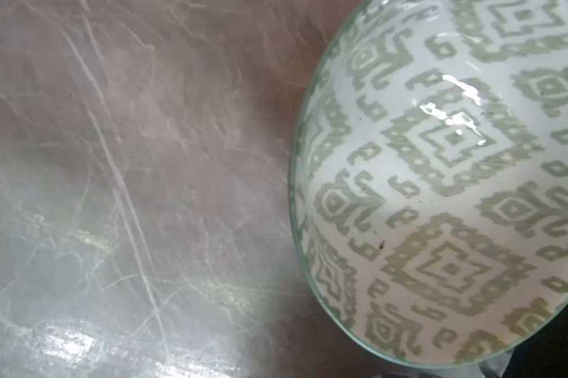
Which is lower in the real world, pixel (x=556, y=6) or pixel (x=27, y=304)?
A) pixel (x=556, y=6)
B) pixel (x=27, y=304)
B
